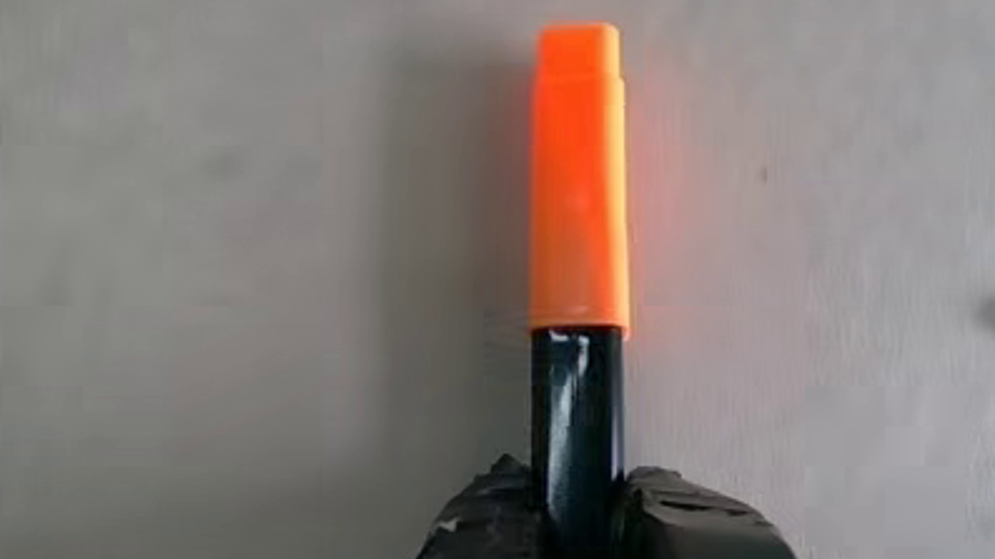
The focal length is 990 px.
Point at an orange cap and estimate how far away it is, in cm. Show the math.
Position in the image: (577, 251)
Opposite edges: (580, 26), (580, 324)
Size in the image = 324 - 26 = 298 px
Real size ≈ 3.2 cm
Distance = focal length · real size / size in the image = 990 · 3.2 / 298 = 10.6 cm
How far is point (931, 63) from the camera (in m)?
0.12
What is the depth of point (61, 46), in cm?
10.6
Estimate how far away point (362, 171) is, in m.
0.11
